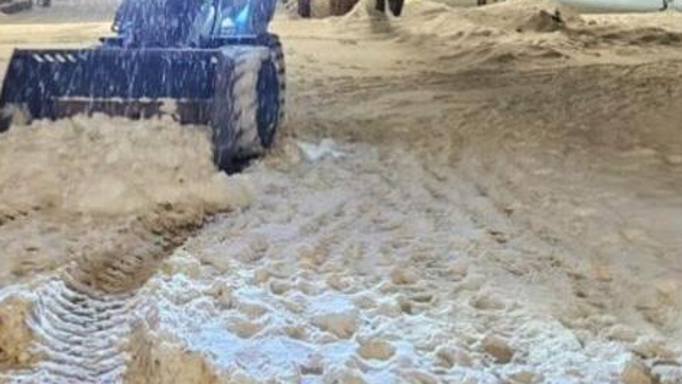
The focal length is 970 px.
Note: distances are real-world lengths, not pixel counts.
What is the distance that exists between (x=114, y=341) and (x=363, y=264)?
5.84ft

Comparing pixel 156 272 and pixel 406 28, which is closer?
pixel 156 272

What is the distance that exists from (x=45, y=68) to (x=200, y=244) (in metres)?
2.90

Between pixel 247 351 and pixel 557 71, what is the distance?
11.0 meters

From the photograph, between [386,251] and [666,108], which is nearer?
[386,251]

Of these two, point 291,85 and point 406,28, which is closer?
point 291,85

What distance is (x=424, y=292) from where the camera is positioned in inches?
235

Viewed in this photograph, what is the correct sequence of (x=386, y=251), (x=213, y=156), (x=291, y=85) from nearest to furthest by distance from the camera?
(x=386, y=251), (x=213, y=156), (x=291, y=85)

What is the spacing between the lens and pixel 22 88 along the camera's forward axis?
852 centimetres

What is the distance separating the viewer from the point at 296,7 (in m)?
29.0

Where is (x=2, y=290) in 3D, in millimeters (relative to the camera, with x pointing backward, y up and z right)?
(-5798, -614, -2076)

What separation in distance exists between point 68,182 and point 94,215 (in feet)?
1.68

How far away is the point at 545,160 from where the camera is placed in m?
9.29

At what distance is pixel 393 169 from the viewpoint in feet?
29.7

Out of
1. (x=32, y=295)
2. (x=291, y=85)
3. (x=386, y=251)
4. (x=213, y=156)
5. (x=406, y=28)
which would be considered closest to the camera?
(x=32, y=295)

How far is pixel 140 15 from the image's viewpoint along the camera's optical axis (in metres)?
9.24

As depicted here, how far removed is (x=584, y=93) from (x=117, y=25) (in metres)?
6.26

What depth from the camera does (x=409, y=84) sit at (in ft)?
45.3

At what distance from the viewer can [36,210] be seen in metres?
7.45

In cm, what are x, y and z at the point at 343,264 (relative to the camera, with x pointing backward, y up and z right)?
(-639, -47, 0)

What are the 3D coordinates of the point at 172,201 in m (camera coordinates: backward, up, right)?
(-7.67, -0.08, -1.35)

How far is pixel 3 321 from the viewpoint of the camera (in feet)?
17.6

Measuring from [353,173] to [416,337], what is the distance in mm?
3759
